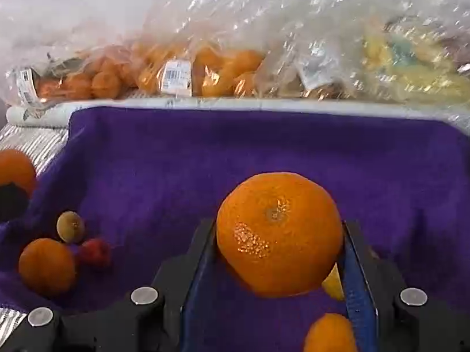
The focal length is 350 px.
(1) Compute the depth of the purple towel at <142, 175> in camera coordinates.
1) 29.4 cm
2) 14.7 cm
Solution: 1)
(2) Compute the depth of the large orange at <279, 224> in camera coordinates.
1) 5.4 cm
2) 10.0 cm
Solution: 2)
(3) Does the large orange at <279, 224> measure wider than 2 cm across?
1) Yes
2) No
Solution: 1)
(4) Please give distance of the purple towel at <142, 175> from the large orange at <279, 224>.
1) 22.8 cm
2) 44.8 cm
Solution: 1)
